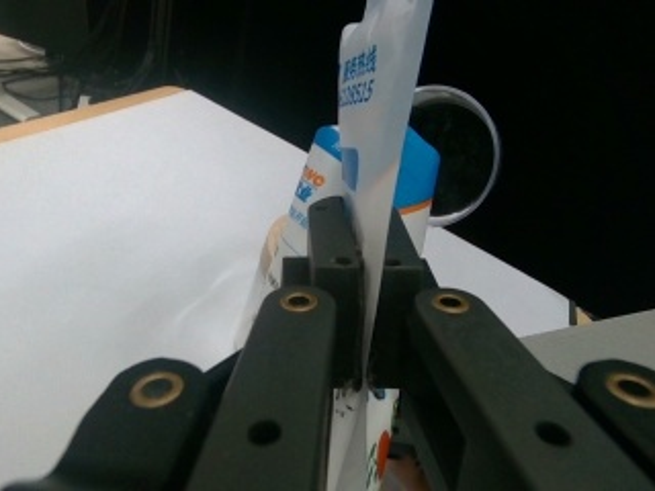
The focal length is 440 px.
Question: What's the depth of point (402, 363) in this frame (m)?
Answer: 0.087 meters

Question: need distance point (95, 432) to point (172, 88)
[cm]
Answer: 55.8 centimeters

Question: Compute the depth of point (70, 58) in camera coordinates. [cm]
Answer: 169.4 centimeters

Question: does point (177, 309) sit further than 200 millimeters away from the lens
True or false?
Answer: True

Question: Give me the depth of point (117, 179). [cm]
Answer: 38.1 centimeters

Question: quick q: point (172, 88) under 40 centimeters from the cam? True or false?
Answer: False

